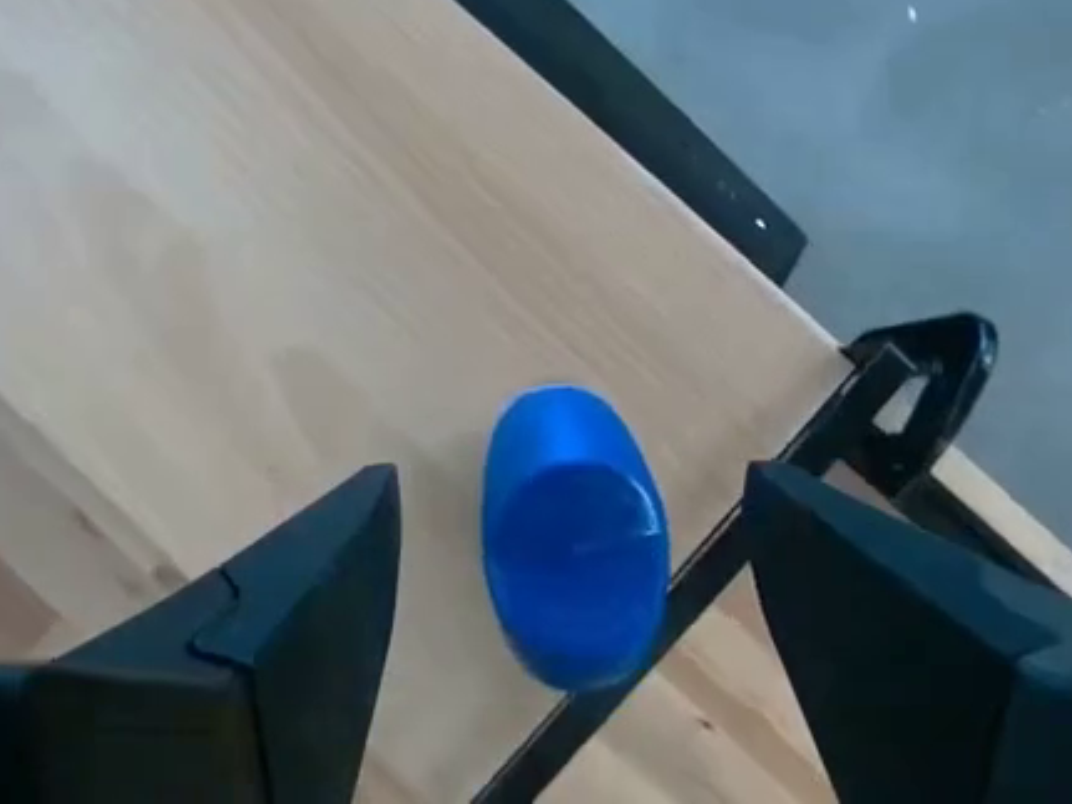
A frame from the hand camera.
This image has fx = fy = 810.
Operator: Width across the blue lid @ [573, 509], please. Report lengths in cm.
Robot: about 4 cm
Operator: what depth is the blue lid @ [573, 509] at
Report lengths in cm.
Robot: about 17 cm
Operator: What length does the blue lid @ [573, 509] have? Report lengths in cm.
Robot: about 7 cm
